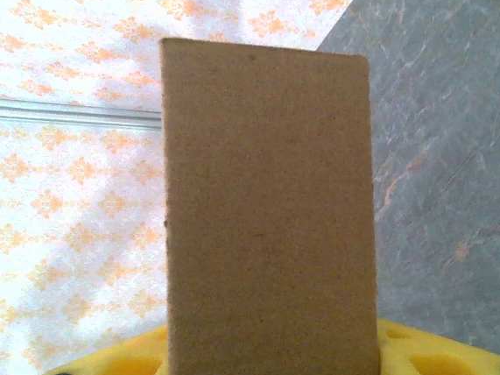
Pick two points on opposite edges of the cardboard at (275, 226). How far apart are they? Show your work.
Physical span ≈ 4.0 cm
Edge pixels: (167, 229), (372, 224)
Apparent span = √((372 − 167)² + (229 − 224)²) = 205 px
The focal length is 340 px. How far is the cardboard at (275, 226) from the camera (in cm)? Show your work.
Distance from the camera = focal length × physical span / apparent span = 340 × 4.0 / 205 = 6.6 cm
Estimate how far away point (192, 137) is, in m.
0.063
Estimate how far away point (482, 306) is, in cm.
27.7
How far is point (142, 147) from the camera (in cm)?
77.2
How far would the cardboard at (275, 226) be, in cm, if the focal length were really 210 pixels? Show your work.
Distance from the camera = focal length × physical span / apparent span = 210 × 4.0 / 205 = 4.1 cm
